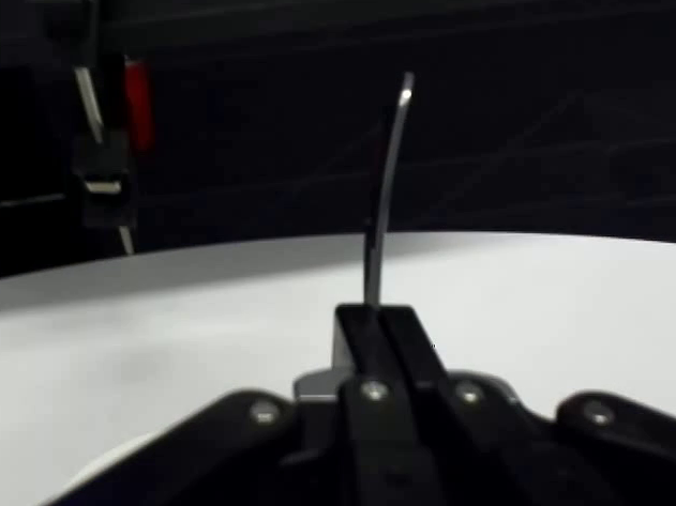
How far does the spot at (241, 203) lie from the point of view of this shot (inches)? 48.8
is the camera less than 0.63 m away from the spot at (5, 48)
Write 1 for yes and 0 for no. 1
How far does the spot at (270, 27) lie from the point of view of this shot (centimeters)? 28.6
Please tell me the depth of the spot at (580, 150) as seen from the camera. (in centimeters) 136.4
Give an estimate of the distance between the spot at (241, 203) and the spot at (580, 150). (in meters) 0.566
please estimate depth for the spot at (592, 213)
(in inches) 51.7
